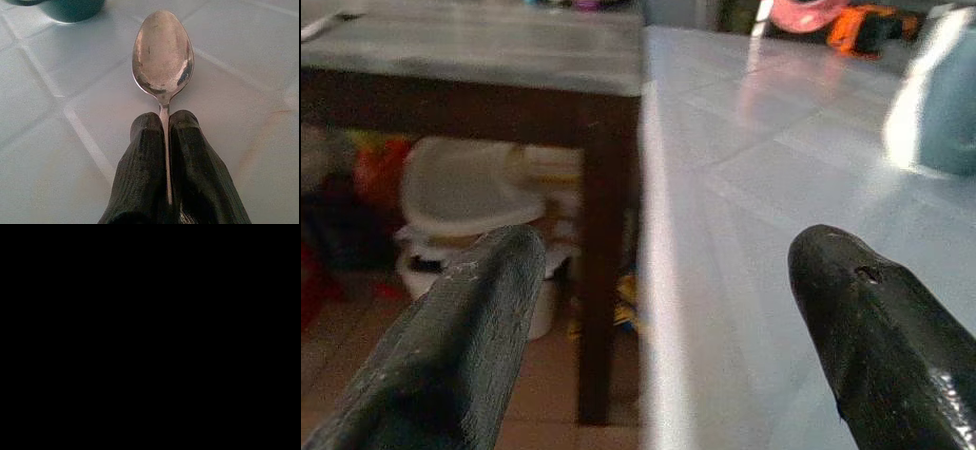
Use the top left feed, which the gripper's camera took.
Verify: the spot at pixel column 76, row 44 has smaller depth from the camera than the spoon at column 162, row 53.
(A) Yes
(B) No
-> (B) No
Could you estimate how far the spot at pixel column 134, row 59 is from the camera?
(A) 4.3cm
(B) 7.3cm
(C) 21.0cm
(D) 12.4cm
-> (D) 12.4cm
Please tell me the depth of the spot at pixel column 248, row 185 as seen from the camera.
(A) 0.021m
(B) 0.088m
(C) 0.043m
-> (B) 0.088m
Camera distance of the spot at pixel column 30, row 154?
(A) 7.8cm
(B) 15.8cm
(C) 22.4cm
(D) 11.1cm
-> (D) 11.1cm
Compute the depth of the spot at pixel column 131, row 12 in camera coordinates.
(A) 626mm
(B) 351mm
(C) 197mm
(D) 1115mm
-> (C) 197mm
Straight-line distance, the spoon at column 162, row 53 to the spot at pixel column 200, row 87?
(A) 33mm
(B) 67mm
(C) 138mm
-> (A) 33mm
